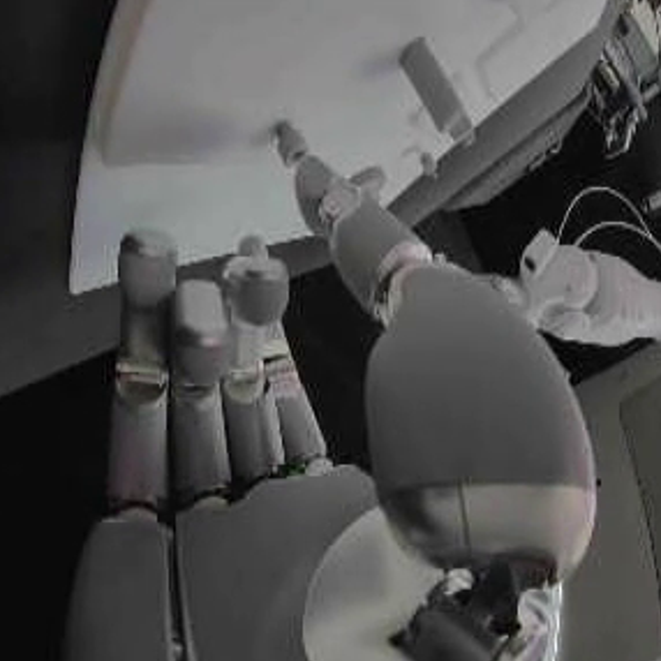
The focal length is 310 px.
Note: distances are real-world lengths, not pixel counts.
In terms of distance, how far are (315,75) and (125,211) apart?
0.361ft

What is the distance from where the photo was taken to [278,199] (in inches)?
8.93

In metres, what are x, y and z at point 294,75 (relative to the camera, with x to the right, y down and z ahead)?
(-0.015, -0.082, 0.107)

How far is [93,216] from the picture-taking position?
122mm

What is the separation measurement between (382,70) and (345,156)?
7.9 centimetres

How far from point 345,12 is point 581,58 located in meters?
0.462

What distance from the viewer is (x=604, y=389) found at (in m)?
2.760

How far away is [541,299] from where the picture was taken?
0.337 meters

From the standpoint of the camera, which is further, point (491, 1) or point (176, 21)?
point (491, 1)

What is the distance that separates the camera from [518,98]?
32.0cm

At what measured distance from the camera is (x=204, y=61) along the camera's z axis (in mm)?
79

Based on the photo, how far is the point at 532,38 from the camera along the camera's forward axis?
0.603 feet

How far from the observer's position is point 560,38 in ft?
0.665

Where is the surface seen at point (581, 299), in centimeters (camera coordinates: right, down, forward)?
(32.2, -2.4, 32.2)

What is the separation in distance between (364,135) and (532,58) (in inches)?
8.22

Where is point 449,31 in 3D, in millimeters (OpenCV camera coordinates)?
(71, -140, 141)

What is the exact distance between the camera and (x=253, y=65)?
0.300 feet

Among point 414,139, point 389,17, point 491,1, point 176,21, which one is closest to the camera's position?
point 176,21

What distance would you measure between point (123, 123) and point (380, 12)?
10.5cm

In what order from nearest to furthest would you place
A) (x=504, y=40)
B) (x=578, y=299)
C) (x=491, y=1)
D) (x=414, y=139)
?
(x=491, y=1), (x=504, y=40), (x=414, y=139), (x=578, y=299)

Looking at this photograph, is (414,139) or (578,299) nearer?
(414,139)

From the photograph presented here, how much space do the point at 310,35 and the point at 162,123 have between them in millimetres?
60

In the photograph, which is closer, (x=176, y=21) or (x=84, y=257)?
(x=176, y=21)
